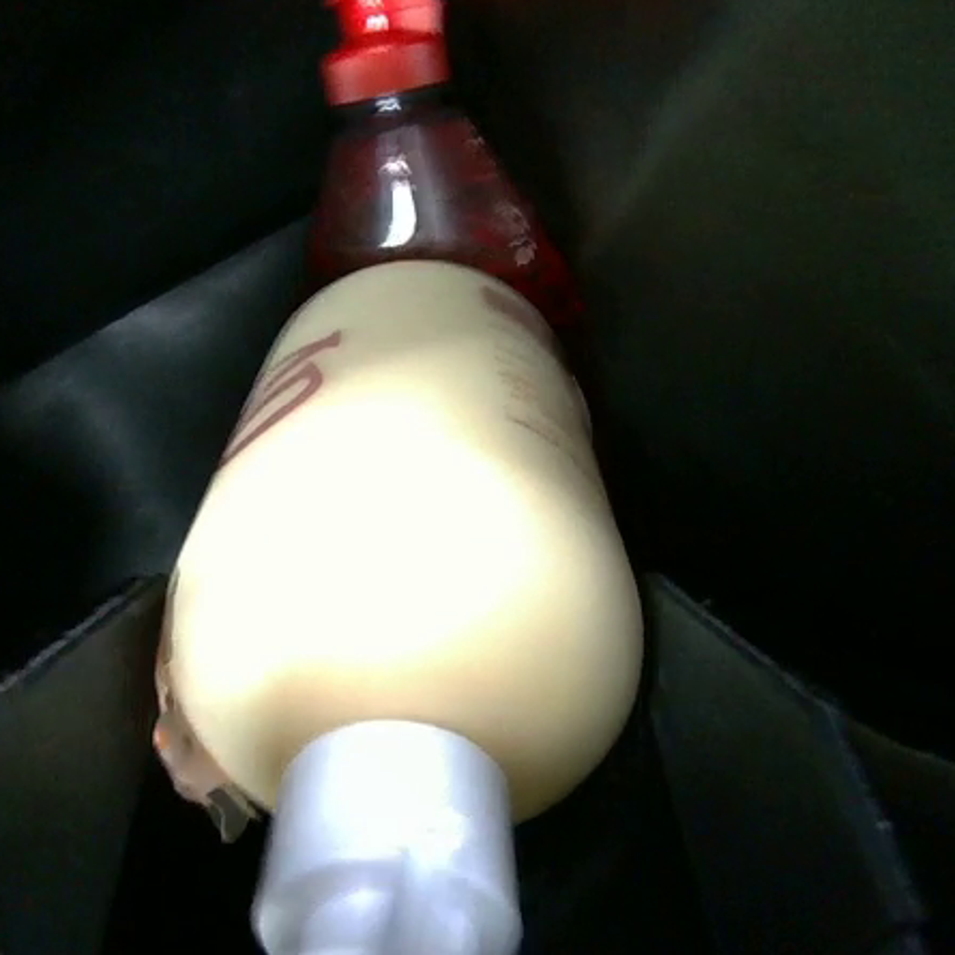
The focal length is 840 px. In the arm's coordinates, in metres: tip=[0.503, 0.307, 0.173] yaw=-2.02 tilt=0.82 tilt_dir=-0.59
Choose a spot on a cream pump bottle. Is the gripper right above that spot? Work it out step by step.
Cream pump bottle: at (402, 539)
Going straight down, the gripper lands at: (400, 592)
Error right in the picture: about -0.004 m
Error up in the picture: about 0.013 m
Picture right, in the arm's axes = (cos(yaw), sin(yaw)) = (cos(-2.02), sin(-2.02)) = (-0.434, -0.901)
Picture up, in the arm's axes = (-sin(yaw), cos(yaw)) = (0.901, -0.434)
Move = error right * picture right + error up * picture up = -0.004 * (-0.434, -0.901) + 0.013 * (0.901, -0.434) = (0.013, -0.002) m
New position = tip + move = (0.503, 0.307) + (0.013, -0.002) = (0.516, 0.305) m
Length of the move = sqrt(0.013^2 + (-0.002)^2) = 0.013 m
Lined up (within 0.02 m)? 0.013 < 0.02, so yes
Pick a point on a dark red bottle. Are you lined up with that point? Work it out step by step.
Dark red bottle: at (415, 196)
Going straight down, the gripper lands at: (400, 592)
Error right in the picture: about 0.012 m
Error up in the picture: about 0.084 m
Picture right, in the arm's axes = (cos(yaw), sin(yaw)) = (cos(-2.02), sin(-2.02)) = (-0.434, -0.901)
Picture up, in the arm's axes = (-sin(yaw), cos(yaw)) = (0.901, -0.434)
Move = error right * picture right + error up * picture up = 0.012 * (-0.434, -0.901) + 0.084 * (0.901, -0.434) = (0.070, -0.047) m
New position = tip + move = (0.503, 0.307) + (0.070, -0.047) = (0.573, 0.260) m
Length of the move = sqrt(0.070^2 + (-0.047)^2) = 0.084 m
Lined up (within 0.02 m)? 0.084 >= 0.02, so no
